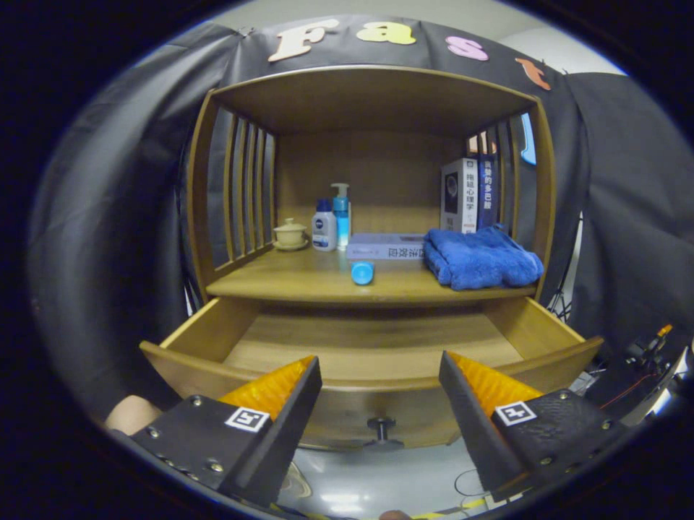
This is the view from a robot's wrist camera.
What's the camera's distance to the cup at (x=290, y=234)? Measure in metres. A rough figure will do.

Approximately 0.57 metres.

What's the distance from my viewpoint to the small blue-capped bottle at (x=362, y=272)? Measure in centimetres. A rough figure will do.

34 centimetres, roughly.

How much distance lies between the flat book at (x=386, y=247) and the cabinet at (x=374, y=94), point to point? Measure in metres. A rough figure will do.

It's about 0.36 metres.

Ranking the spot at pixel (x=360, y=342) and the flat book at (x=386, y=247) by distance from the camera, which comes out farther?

The flat book at (x=386, y=247) is further away.

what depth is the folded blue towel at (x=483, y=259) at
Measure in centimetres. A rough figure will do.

Roughly 29 centimetres from the viewpoint.

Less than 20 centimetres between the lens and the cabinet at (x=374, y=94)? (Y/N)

N

